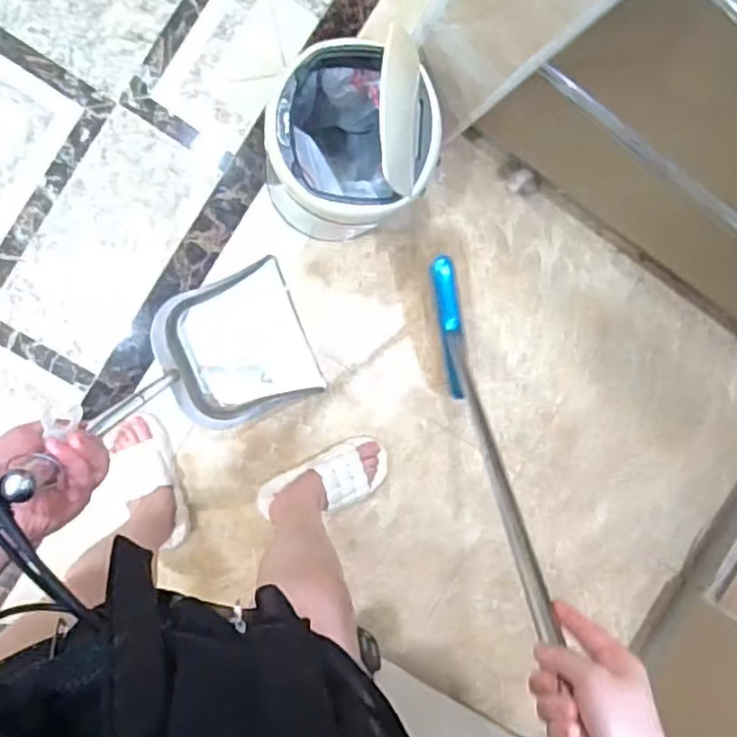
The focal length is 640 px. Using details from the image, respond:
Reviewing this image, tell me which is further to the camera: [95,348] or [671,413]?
[671,413]

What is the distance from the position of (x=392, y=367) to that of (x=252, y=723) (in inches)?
38.78

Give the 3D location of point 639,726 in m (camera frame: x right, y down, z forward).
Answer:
(0.168, 0.222, 0.399)

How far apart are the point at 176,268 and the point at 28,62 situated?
0.42 m

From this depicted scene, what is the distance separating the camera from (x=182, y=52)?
3.769 feet

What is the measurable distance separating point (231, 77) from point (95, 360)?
567 millimetres

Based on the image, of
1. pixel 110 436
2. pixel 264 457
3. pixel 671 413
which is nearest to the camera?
pixel 110 436

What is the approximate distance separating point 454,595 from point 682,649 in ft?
1.79

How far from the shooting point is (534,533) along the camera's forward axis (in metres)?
1.31

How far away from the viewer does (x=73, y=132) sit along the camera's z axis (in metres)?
1.12

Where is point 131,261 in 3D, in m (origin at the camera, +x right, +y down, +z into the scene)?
(-0.425, -0.191, 1.155)

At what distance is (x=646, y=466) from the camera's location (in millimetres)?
1357

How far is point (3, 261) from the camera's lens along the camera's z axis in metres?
1.13

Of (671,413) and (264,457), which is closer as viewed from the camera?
(264,457)

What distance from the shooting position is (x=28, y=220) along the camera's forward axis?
1132mm

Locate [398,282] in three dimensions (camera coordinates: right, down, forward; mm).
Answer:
(57, -163, 1224)

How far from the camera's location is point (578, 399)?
1321 millimetres

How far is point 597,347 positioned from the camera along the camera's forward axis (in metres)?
1.31

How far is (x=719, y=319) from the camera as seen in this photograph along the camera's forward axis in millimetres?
1326

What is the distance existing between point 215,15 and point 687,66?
1034 millimetres

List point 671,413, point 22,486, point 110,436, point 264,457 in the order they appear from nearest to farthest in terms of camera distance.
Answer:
point 22,486, point 110,436, point 264,457, point 671,413

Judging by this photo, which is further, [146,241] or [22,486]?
[146,241]

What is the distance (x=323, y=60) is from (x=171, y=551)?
2.900 feet
